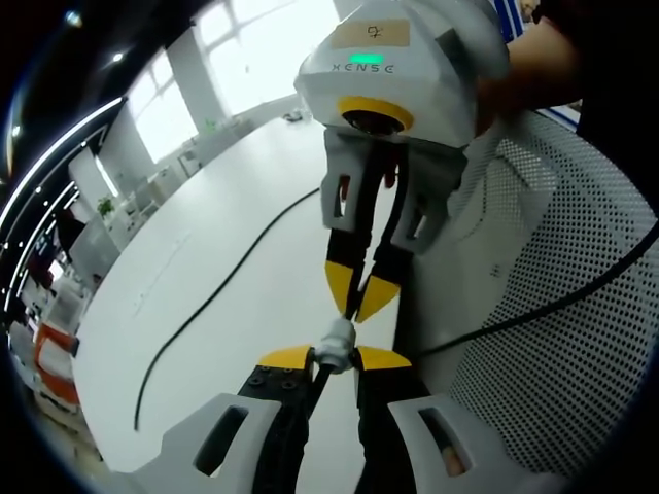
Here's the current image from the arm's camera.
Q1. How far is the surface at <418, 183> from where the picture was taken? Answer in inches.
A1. 4.2

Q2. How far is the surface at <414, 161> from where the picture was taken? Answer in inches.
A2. 4.1

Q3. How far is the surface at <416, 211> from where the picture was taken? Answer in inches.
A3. 4.4

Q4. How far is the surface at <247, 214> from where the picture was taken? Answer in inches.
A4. 20.0

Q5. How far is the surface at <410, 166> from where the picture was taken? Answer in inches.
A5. 4.2

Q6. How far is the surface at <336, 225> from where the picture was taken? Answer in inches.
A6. 5.5

